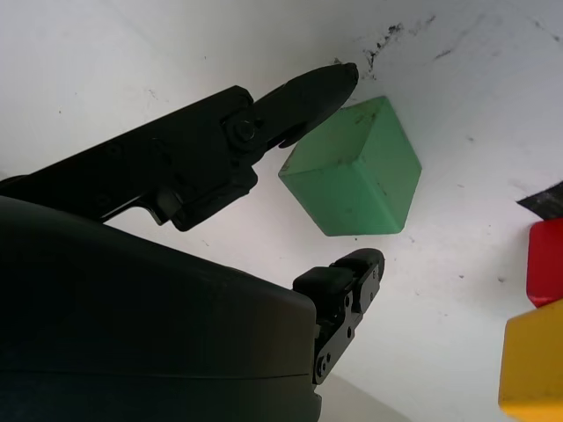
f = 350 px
What's the distance from my viewpoint to the surface at (378, 18)? No need to be exact. I'd estimate 5 inches.
What's the distance from my viewpoint to the surface at (370, 386)? No need to be exact. 25 inches, roughly.
How far from the camera would you say the surface at (139, 91) is? No need to be exact. Approximately 10 inches.
What depth would a depth sensor at the camera report for the surface at (391, 76)? No need to be exact. About 6 inches from the camera.
At what distance from the camera does the surface at (419, 63) appear? No need to be exact. Looks like 6 inches.
Calculate the distance from the surface at (378, 18) to the surface at (545, 328). No need to be exact. Best guess: 6 inches.
How far off is the surface at (545, 328) from whoever took this picture? No need to be exact. Depth: 6 inches.
how far away is the surface at (321, 180) from the camera in this shot
No need to be exact. The surface at (321, 180) sits about 6 inches away.
